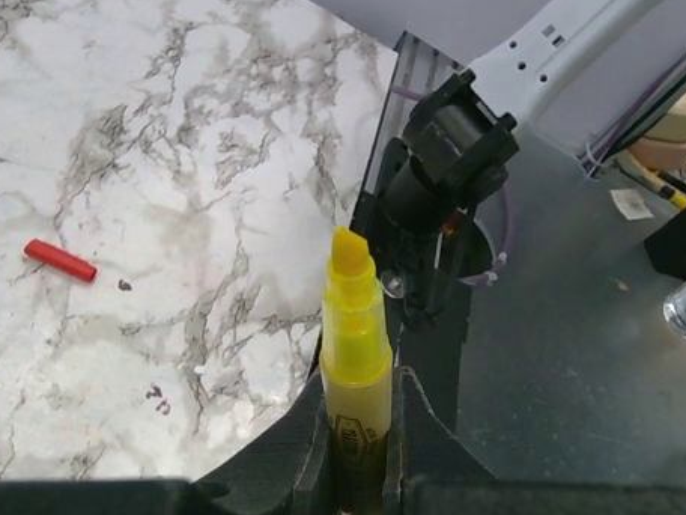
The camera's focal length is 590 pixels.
<question>How much is the distance from the yellow pen near (357, 375) to the point at (504, 145), in inches? Format: JSON</question>
<answer>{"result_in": 15.6}</answer>
<question>Quick one: depth of the yellow pen near (357, 375), in inches? Format: JSON</question>
<answer>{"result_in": 3.5}</answer>
<question>Range to the point at (504, 145), in inches? Format: JSON</question>
<answer>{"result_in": 17.8}</answer>
<question>What's the distance from my viewpoint to the point at (360, 410), in inches? Format: JSON</question>
<answer>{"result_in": 3.7}</answer>
<question>Along the viewing direction, how far away is the point at (560, 422), in inches? Format: JSON</question>
<answer>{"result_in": 19.9}</answer>
